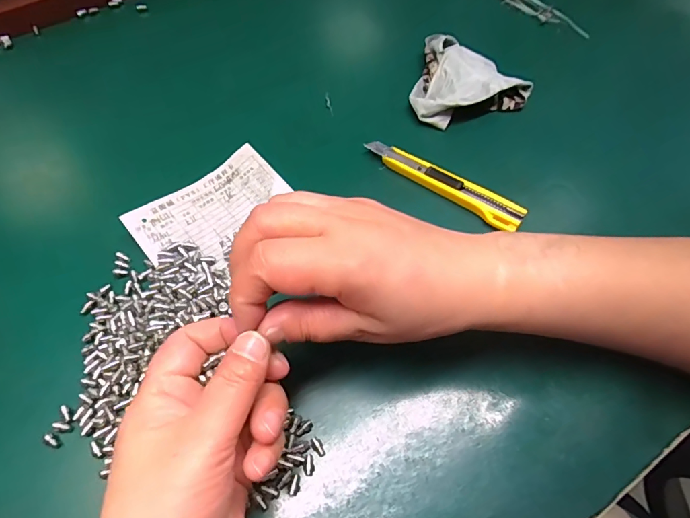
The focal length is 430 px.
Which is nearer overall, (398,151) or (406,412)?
(406,412)

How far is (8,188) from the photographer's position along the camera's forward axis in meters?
0.361

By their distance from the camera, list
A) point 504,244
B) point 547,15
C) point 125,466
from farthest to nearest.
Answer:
point 547,15
point 504,244
point 125,466

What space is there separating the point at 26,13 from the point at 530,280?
1.775 ft

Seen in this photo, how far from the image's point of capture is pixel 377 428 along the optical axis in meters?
0.241

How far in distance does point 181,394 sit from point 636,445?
240mm

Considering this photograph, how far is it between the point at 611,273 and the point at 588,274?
0.014m

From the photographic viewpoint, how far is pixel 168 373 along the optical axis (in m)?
0.199

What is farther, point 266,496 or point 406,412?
point 406,412

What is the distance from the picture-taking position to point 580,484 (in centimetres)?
22.5

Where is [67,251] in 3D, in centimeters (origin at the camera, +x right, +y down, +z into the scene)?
(-21.0, -0.5, 32.7)

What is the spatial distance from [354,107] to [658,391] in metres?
0.298

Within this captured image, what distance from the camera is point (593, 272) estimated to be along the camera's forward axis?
0.207 m

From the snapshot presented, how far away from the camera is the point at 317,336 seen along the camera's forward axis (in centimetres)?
20.2

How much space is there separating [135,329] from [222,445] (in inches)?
4.99

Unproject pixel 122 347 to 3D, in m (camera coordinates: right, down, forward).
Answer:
(-0.134, 0.053, 0.259)

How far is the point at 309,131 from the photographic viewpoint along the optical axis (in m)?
0.373

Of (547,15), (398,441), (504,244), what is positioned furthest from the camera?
(547,15)

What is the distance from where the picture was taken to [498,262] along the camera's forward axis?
0.205 metres

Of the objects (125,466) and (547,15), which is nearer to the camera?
(125,466)

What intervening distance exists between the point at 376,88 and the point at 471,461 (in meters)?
0.310

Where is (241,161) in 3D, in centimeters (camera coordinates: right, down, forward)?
(-8.0, -7.5, 33.2)

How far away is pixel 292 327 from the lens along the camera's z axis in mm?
200
